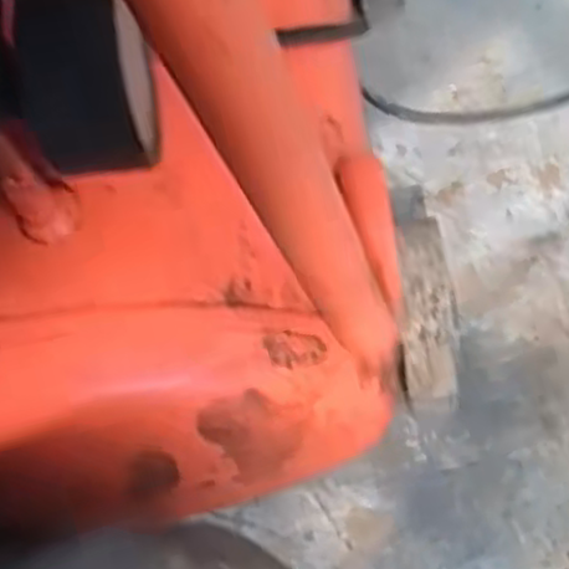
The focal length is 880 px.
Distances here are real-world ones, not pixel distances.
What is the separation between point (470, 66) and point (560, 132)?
3.18 inches

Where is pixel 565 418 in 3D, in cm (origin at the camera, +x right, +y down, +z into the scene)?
(18.4, 8.7, 55.4)

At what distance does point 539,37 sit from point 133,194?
40.8 centimetres

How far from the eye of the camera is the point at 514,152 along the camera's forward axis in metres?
0.616

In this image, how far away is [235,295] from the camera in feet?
1.097

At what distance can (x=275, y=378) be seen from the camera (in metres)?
0.333

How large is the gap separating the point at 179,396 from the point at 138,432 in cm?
2.1

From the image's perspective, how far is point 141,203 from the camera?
1.106ft

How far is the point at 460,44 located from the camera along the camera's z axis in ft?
2.129

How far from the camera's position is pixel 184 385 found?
321 millimetres

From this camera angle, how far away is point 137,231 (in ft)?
1.096

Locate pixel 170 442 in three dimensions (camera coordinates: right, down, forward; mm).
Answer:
(-42, 60, 331)

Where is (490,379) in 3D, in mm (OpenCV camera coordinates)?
(136, 63, 570)

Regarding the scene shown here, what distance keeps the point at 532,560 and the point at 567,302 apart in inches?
6.84

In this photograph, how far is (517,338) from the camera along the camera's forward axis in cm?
57.6

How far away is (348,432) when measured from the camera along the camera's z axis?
1.234 feet

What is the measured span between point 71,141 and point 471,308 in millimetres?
378
